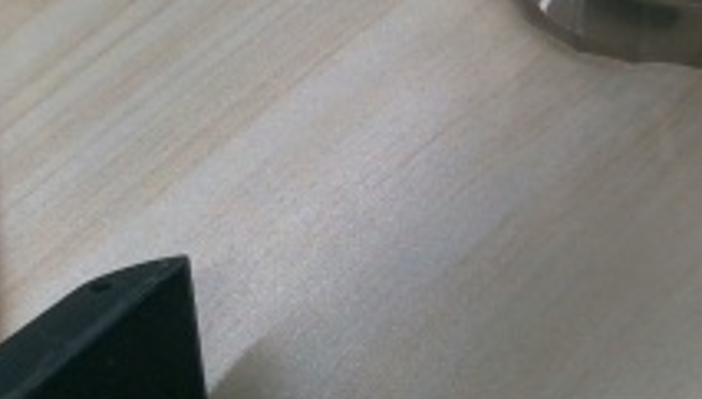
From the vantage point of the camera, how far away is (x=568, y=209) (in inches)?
4.36

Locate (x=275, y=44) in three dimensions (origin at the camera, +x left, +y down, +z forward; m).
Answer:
(0.013, -0.028, 0.136)

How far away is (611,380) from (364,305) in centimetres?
3.8

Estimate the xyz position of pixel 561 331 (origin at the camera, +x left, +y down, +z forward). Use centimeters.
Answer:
(-3.1, 1.9, 10.1)

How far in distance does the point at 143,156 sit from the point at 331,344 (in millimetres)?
47

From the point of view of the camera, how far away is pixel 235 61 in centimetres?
13.5

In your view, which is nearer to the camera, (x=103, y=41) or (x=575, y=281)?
(x=575, y=281)

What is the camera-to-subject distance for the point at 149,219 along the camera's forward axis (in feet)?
0.40

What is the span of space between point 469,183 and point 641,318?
35 mm

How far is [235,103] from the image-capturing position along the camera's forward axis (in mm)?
130

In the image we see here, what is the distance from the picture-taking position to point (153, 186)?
0.12 m

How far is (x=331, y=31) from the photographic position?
0.14m

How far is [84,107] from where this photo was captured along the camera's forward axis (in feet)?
0.44

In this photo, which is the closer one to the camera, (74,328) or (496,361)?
(74,328)

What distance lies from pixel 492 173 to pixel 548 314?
1.02 inches

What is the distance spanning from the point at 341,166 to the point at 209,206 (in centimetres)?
2.2

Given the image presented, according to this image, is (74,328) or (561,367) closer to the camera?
(74,328)

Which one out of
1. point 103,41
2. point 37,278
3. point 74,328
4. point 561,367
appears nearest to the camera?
point 74,328

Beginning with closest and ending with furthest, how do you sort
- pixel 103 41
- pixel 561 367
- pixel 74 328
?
pixel 74 328
pixel 561 367
pixel 103 41

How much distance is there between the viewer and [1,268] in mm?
121

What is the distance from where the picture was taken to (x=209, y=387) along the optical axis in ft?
0.35

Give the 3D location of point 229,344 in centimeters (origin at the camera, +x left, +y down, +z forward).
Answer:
(1.7, 2.1, 10.9)
